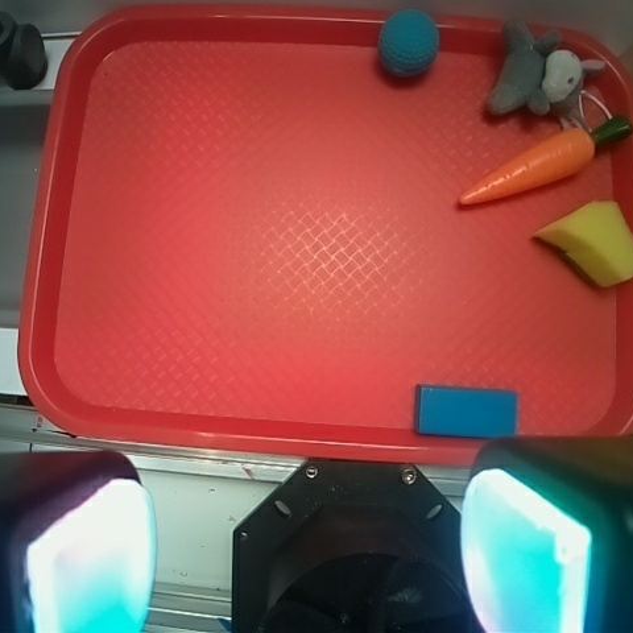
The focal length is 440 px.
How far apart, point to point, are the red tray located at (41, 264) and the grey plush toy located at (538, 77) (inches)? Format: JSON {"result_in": 13}
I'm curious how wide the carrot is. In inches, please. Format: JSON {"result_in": 1}
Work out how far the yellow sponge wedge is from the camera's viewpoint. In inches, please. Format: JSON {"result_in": 10}
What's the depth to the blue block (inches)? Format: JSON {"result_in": 10}
